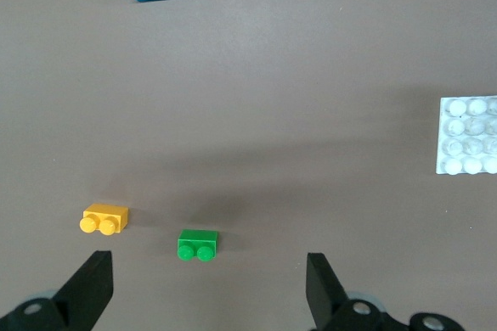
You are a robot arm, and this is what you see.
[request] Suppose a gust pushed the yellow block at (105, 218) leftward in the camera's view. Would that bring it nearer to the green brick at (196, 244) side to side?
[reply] no
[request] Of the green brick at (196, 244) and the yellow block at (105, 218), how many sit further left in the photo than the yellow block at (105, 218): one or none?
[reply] none
